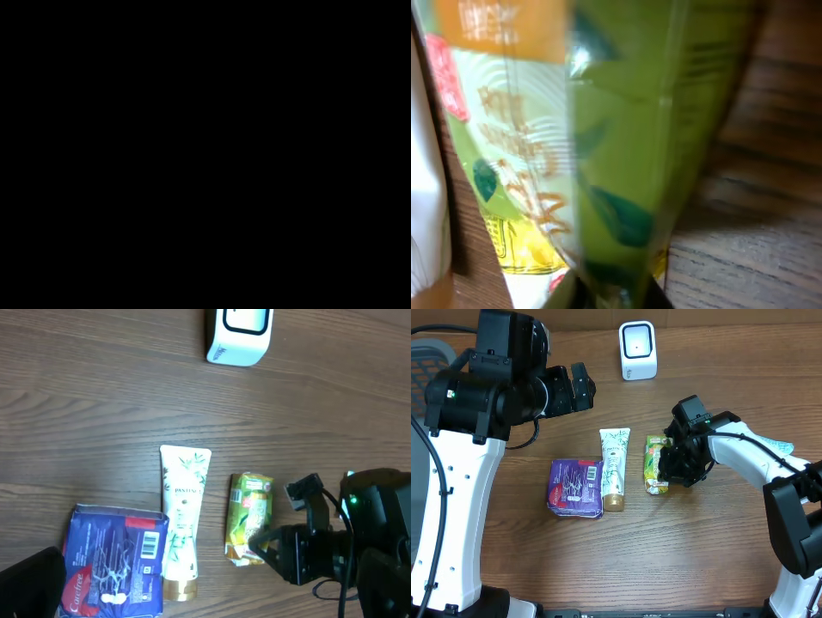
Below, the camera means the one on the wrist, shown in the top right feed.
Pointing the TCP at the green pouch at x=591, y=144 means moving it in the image up.
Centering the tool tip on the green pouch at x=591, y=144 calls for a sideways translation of 0.3cm left.
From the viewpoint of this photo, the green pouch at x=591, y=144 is 5.7cm away.
